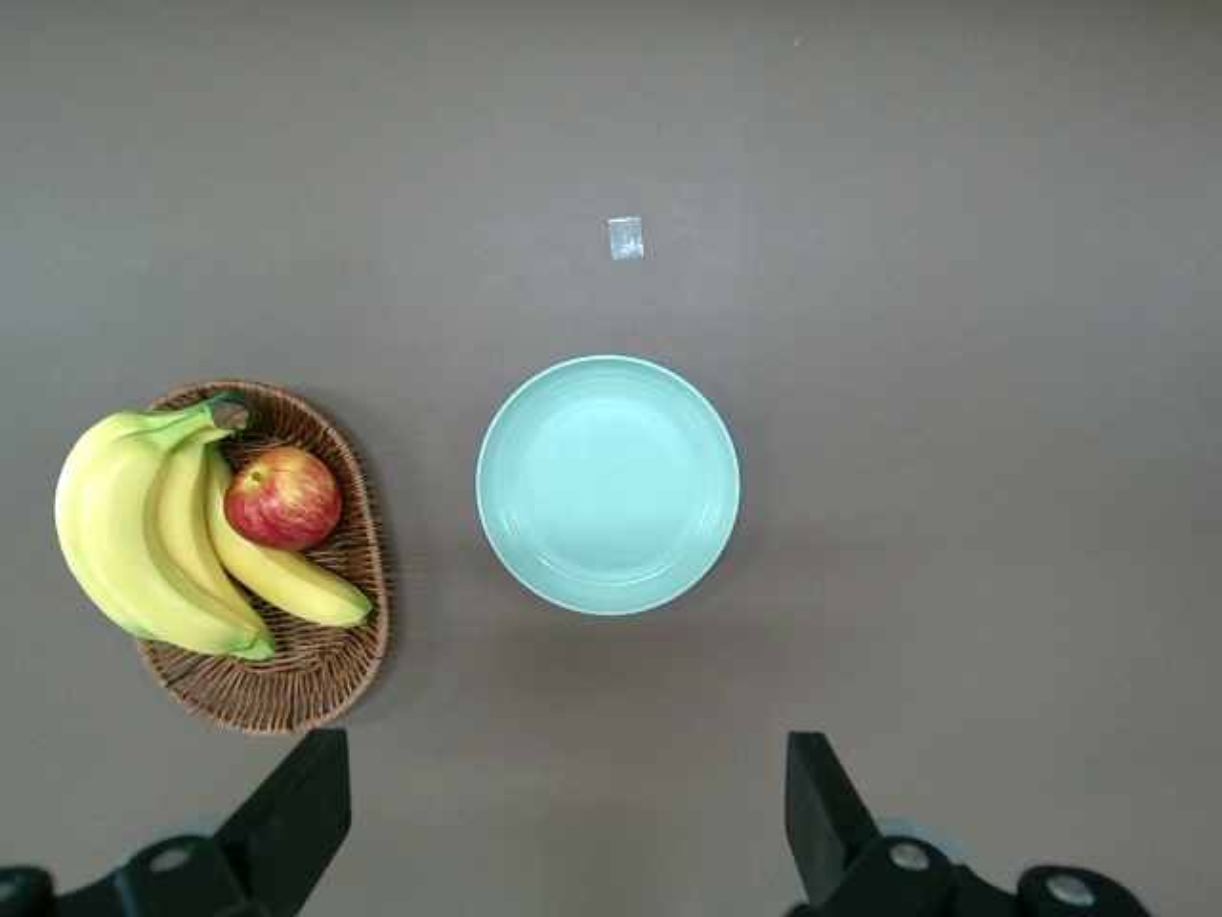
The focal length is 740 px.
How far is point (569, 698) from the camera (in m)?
0.60
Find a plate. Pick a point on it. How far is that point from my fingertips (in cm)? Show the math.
Where the fingertips would meet: pixel (570, 746), depth ≈ 16.4 cm
Plate: pixel (608, 463), depth ≈ 57.2 cm
Ahead = object depth − fingertip depth = 57.2 − 16.4 = 40.8 cm
Right of the fingertips ≈ 0.4 cm
Down from the fingertips ≈ -6.5 cm
Straight-line distance = √(ahead² + right² + down²) = √(40.8² + 0.4² + (-6.5)²) = 41.3 cm
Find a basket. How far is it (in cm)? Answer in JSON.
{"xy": [319, 669], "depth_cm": 59.3}
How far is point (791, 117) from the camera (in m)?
0.54
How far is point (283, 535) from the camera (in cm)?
52.5
